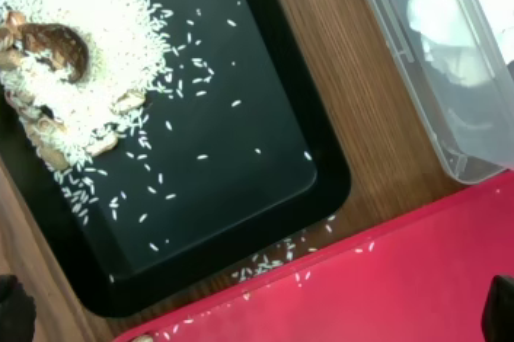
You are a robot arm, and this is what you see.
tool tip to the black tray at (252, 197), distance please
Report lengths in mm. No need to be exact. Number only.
245
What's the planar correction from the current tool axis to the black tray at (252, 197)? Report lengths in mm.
4 left / 118 down
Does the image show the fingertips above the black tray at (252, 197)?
no
